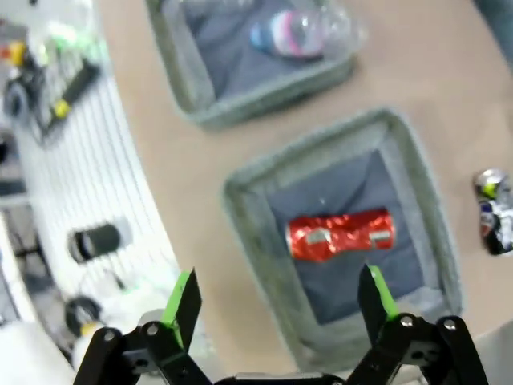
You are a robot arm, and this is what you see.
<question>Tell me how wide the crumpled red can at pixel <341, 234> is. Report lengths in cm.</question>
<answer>4.6 centimetres.</answer>
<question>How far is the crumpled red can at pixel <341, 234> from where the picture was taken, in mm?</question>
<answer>325 millimetres.</answer>
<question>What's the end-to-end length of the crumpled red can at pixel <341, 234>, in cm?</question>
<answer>12.7 centimetres.</answer>
